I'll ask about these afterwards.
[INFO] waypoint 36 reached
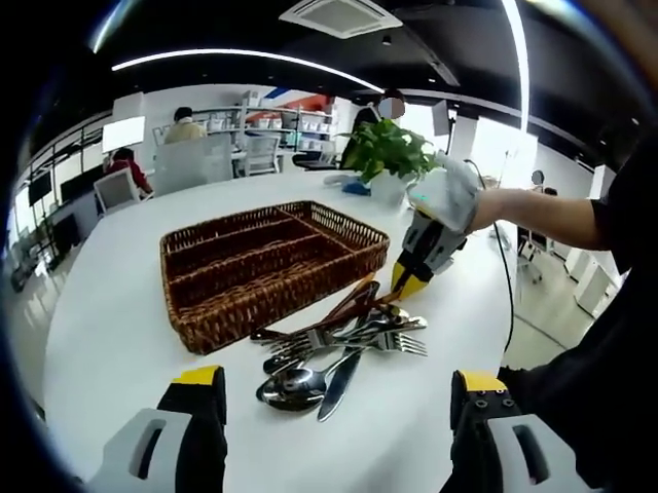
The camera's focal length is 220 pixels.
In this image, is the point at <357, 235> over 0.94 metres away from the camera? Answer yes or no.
No.
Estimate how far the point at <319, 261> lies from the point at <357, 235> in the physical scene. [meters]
0.106 metres.
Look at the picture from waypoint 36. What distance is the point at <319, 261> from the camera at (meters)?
0.365 metres.
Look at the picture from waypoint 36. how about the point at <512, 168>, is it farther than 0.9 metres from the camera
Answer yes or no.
Yes.
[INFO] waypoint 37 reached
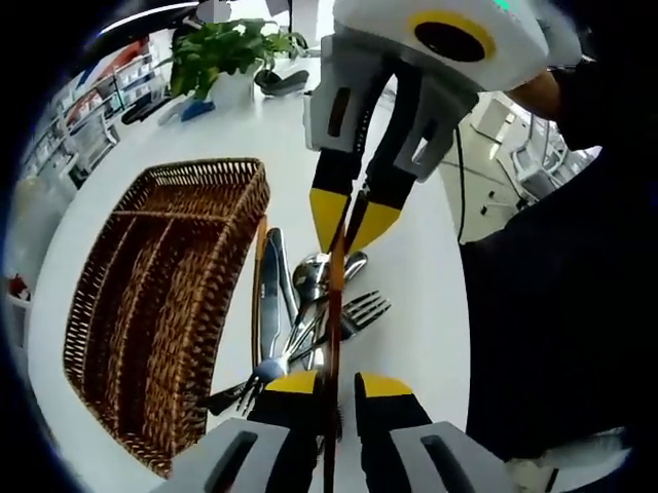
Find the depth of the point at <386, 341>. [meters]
0.192 metres.
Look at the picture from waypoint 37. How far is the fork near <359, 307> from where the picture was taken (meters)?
0.200 metres.
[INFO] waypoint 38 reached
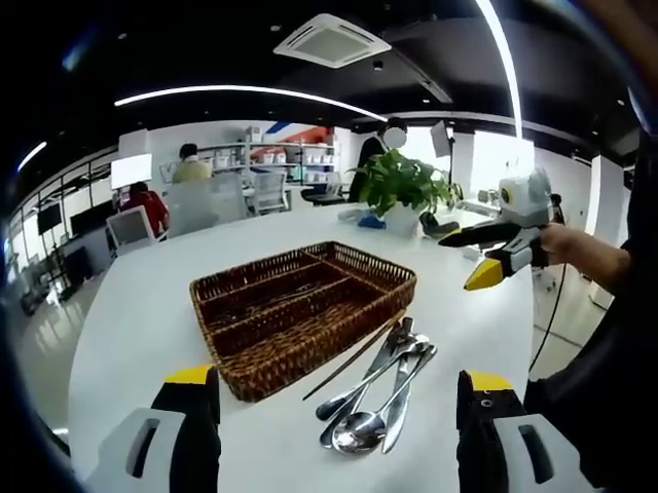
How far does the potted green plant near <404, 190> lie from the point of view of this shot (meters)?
0.686 metres.
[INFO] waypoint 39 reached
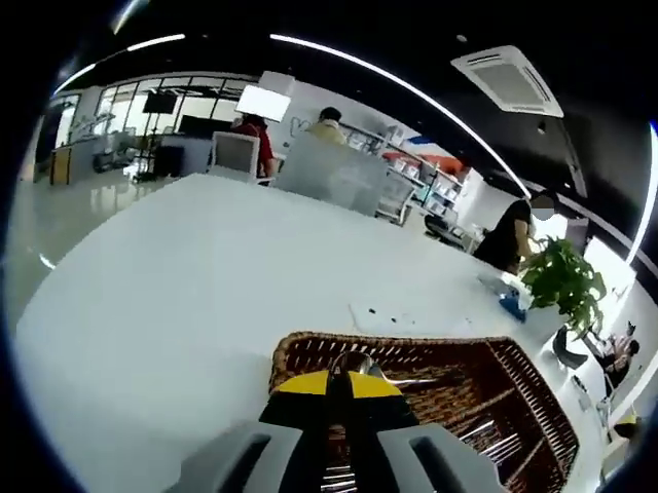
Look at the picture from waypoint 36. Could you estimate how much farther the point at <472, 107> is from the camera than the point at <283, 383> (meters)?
2.764 metres.
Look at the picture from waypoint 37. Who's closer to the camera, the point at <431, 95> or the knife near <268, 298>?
The point at <431, 95>.
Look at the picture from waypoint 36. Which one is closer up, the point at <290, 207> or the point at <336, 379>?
The point at <336, 379>.
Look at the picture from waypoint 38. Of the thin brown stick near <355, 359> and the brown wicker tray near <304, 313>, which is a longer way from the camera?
The brown wicker tray.
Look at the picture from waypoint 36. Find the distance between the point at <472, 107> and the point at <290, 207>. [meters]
4.836 metres.
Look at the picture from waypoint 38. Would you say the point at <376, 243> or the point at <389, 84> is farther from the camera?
The point at <389, 84>.
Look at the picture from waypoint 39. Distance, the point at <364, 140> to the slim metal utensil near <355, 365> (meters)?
4.641 metres.
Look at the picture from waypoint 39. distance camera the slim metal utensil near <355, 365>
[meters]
0.120 metres.
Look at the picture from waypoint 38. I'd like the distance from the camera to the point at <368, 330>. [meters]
0.303 metres.
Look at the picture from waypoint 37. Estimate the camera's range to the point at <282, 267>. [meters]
0.215 metres.
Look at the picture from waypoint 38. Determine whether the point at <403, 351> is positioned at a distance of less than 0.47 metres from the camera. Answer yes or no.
Yes.
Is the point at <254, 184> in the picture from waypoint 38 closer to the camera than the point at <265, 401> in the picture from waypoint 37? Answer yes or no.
No.
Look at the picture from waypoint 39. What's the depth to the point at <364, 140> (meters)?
3.903 metres.
